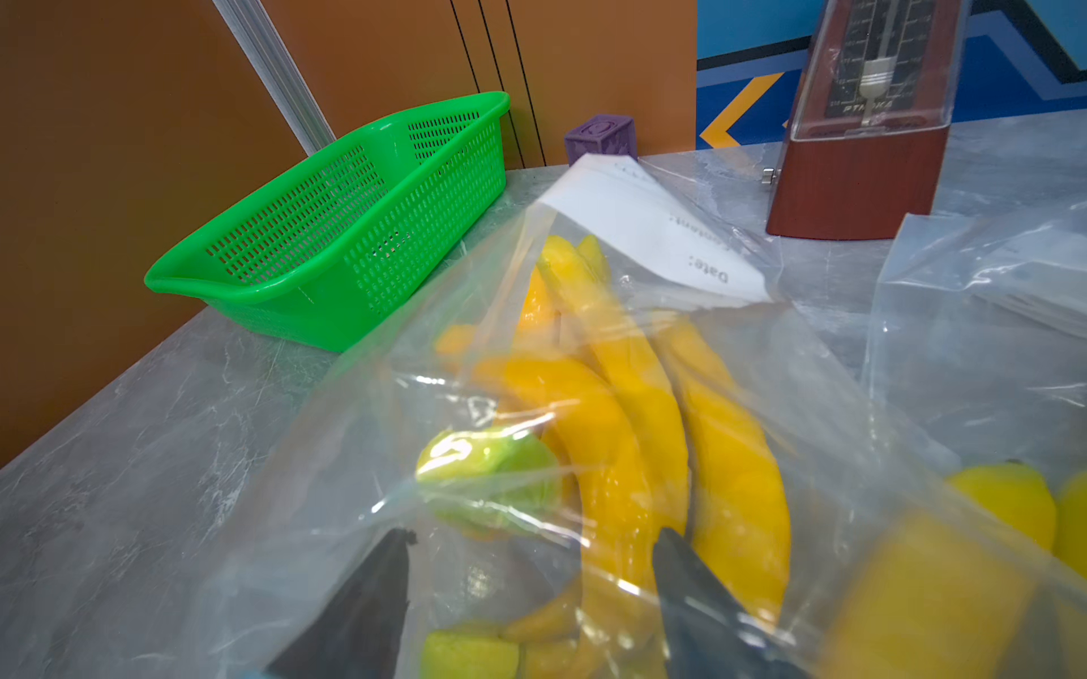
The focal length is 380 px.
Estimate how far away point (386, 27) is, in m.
0.525
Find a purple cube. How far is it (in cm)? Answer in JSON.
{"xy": [606, 135], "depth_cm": 40.5}
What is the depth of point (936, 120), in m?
0.228
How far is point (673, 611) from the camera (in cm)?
8.2
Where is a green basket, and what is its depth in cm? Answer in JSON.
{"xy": [311, 260], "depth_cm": 27.1}
